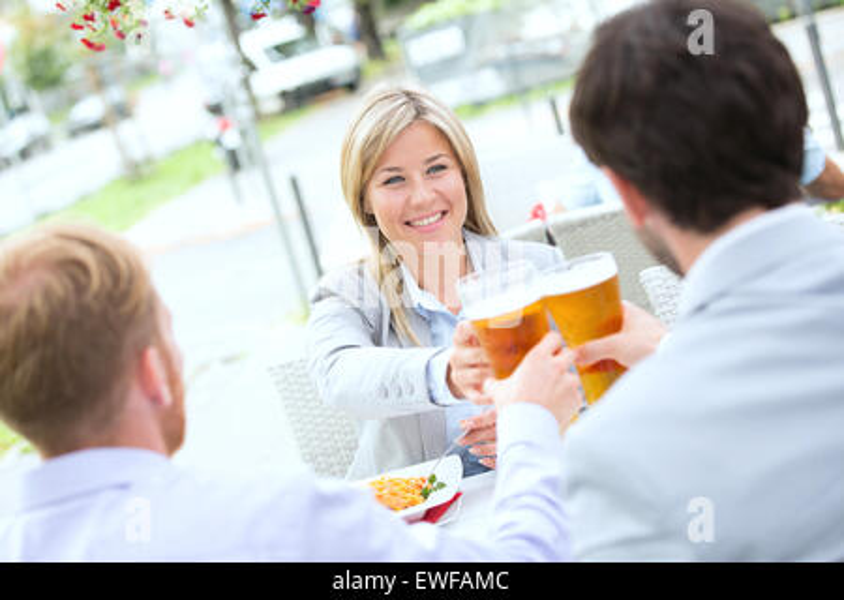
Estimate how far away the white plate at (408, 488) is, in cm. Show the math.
Opposite edges: (374, 495), (463, 467)
Real size ≈ 19.7 cm
Apparent size = √((463 - 374)² + (495 - 467)²) = 93 px
Focal length ≈ 980 px
Distance = focal length × real size / apparent size = 980 × 19.7 / 93 = 207.6 cm
